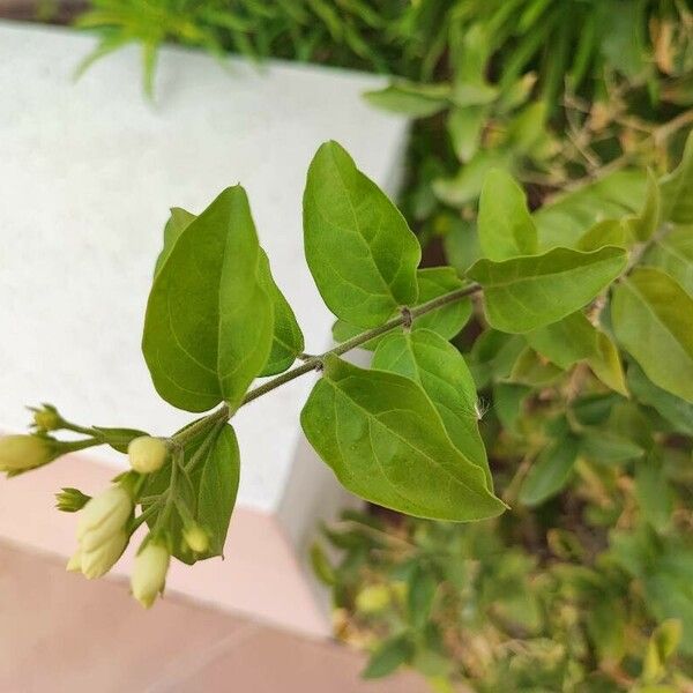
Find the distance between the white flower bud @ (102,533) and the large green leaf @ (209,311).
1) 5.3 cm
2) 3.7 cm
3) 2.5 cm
1)
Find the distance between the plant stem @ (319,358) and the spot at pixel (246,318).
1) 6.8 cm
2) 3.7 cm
2)
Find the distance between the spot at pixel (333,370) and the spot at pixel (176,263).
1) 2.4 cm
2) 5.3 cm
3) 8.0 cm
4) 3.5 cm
2)
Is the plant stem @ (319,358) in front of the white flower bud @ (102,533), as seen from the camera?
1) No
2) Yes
1)
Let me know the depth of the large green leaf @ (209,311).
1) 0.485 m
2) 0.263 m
2)
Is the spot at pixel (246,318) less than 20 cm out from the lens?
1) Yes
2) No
2)
